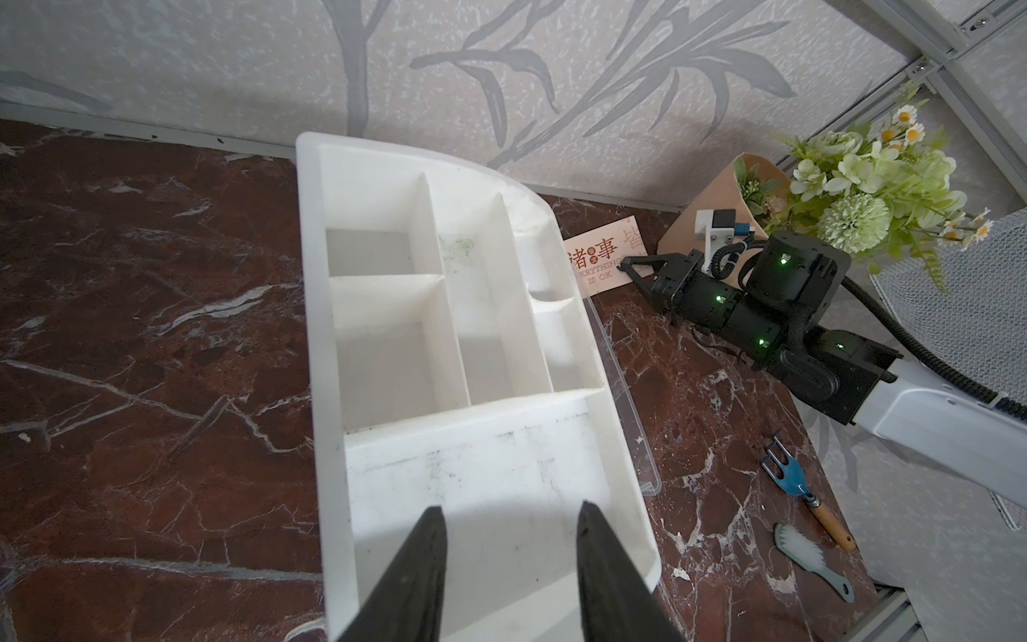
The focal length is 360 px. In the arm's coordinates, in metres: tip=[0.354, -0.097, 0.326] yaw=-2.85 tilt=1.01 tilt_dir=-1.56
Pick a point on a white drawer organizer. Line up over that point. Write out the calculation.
White drawer organizer: pixel (465, 415)
Spot straight below the gripper: (381, 521)
Offset right in the picture ≈ 0.005 m
Offset up in the picture ≈ 0.041 m
Picture right, in the arm's axes = (cos(yaw), sin(yaw)) = (cos(-2.85), sin(-2.85)) = (-0.958, -0.287)
Picture up, in the arm's axes = (-sin(yaw), cos(yaw)) = (0.287, -0.958)
Move = offset right × picture right + offset up × picture up = 0.005 × (-0.958, -0.287) + 0.041 × (0.287, -0.958) = (0.007, -0.041) m
Target = tip + move = (0.354, -0.097) + (0.007, -0.041) = (0.361, -0.138) m
Distance to move = √(0.007² + (-0.041)²) = 0.042 m
Already lined up (within 0.02 m)? 0.042 ≥ 0.02, so no
